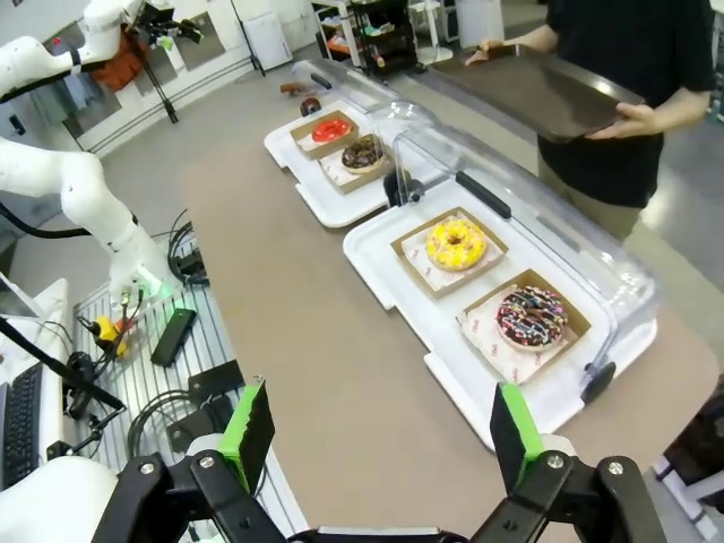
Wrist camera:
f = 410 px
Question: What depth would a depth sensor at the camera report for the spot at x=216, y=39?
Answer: The camera is 3.60 meters from the spot at x=216, y=39.

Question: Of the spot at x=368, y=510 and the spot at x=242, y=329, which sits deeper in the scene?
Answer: The farther one is the spot at x=242, y=329.

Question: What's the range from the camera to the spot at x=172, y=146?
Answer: It's 3.28 meters away.

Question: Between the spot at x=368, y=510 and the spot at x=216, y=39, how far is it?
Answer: They're about 4.51 meters apart.

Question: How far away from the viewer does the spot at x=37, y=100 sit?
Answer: 2.74 meters from the camera.

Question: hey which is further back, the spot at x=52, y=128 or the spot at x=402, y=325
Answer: The spot at x=52, y=128 is further.

